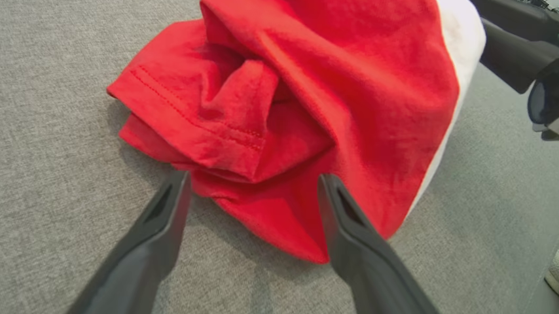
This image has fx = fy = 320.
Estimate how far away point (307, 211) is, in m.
0.133
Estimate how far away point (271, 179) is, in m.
0.134
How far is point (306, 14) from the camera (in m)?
0.148
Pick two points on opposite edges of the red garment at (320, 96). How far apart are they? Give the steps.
Real span ≈ 12.4 cm
Edges: (202, 16), (431, 172)
Span in the image = √((431 - 202)² + (172 - 16)²) = 277 px
